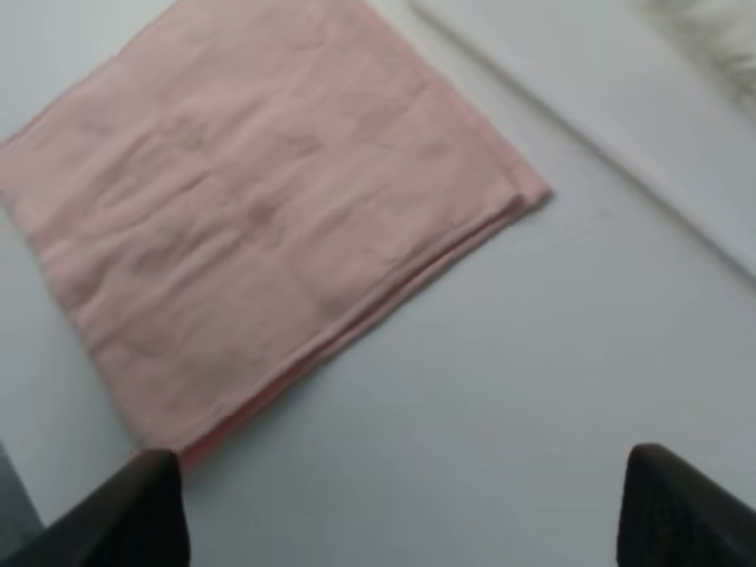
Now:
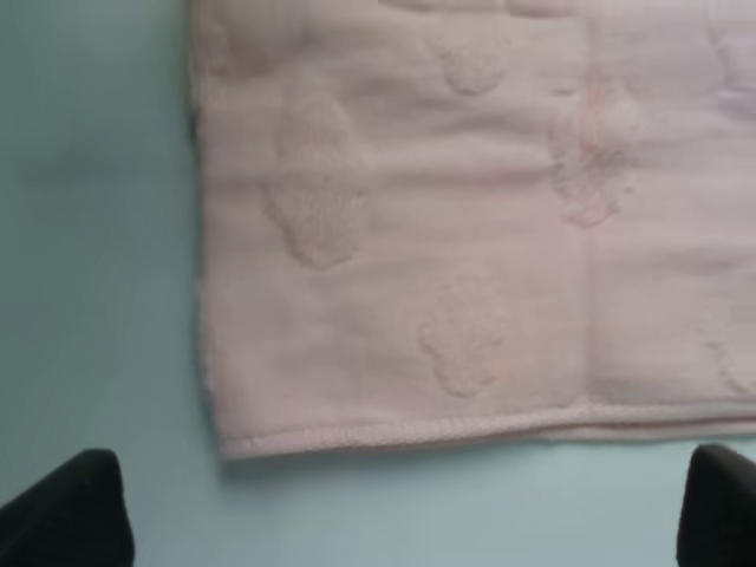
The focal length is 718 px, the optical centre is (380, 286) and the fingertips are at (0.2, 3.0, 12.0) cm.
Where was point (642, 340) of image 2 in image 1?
[333, 272]
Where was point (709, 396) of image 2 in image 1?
[382, 275]
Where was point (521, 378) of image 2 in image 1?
[287, 332]
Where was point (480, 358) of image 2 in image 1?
[257, 336]
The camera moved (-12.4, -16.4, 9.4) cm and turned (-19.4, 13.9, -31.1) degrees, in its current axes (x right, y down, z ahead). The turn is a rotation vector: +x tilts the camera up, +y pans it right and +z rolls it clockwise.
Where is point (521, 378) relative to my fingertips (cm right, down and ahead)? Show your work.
Match in image 1: (287, 332)
Lens distortion: small
Without the rotation = (287, 332) rotated by (19.4, -13.9, 31.1) degrees = (156, -23)
Shift in y = -23 − 378 = -401 px
Pixels from centre = -23 − 286 = -309 px
Depth = (focal length × move down − pixels from centre × move ahead) / shift = (718 × (-16.4) − (-309) × 9.4) / (-401) = (-11775.2 − (-2904.6)) / (-401) = -8870.6 / (-401) = 22.1 cm
Right of the camera = (x − centre x) × depth / focal length = (521 − 380) × 22.1 / 718 = 4.3 cm
Down from the camera = (y − centre y) × depth / focal length = (378 − 286) × 22.1 / 718 = 2.8 cm
From the fingertips = (right, down, depth) − fingertips = (4.3, 2.8, 22.1) − (0.2, 3.0, 12.0) = (4.1, -0.2, 10.1) cm
Between the fingers? no
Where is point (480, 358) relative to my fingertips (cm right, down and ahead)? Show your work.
Match in image 1: (257, 336)
Lens distortion: small
Without the rotation = (257, 336) rotated by (19.4, -13.9, 31.1) degrees = (123, -40)
Shift in y = -40 − 358 = -398 px
Pixels from centre = -40 − 286 = -326 px
Depth = (focal length × move down − pixels from centre × move ahead) / shift = (718 × (-16.4) − (-326) × 9.4) / (-398) = (-11775.2 − (-3064.4)) / (-398) = -8710.8 / (-398) = 21.9 cm
Right of the camera = (x − centre x) × depth / focal length = (480 − 380) × 21.9 / 718 = 3.1 cm
Down from the camera = (y − centre y) × depth / focal length = (358 − 286) × 21.9 / 718 = 2.2 cm
From the fingertips = (right, down, depth) − fingertips = (3.1, 2.2, 21.9) − (0.2, 3.0, 12.0) = (2.9, -0.8, 9.9) cm
Between the fingers? no
